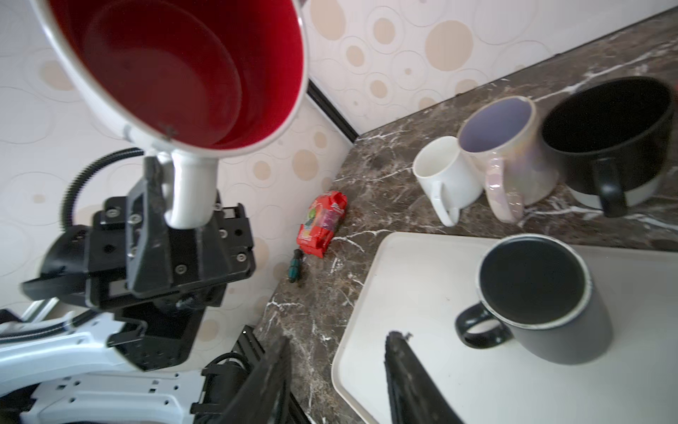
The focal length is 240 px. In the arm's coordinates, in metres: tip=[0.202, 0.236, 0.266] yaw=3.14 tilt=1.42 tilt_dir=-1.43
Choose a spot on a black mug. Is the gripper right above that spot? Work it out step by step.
Black mug: pixel (606, 130)
Where the gripper would land: below the picture
Gap right in the picture ≈ 0.216 m
Gap up in the picture ≈ 0.207 m
Picture right, in the arm's axes = (cos(yaw), sin(yaw)) = (cos(3.14), sin(3.14)) = (-1.000, 0.002)
Picture up, in the arm's axes = (-sin(yaw), cos(yaw)) = (-0.002, -1.000)
Move = gap right × picture right + gap up × picture up = 0.216 × (-1.000, 0.002) + 0.207 × (-0.002, -1.000) = (-0.216, -0.207) m
New position = tip + move = (0.202, 0.236) + (-0.216, -0.207) = (-0.014, 0.029) m
Distance to move = √((-0.216)² + (-0.207)²) = 0.299 m
Lined up (within 0.02 m)? 0.299 ≥ 0.02, so no
